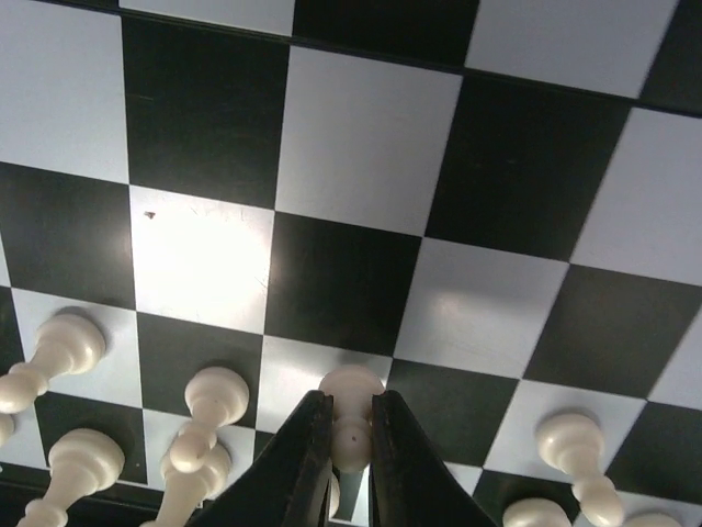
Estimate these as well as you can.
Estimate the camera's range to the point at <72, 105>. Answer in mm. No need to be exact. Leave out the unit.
85

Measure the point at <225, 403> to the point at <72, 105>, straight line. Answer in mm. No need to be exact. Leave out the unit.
73

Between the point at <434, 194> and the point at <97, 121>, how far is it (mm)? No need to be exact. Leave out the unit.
69

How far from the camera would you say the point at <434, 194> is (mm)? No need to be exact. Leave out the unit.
86

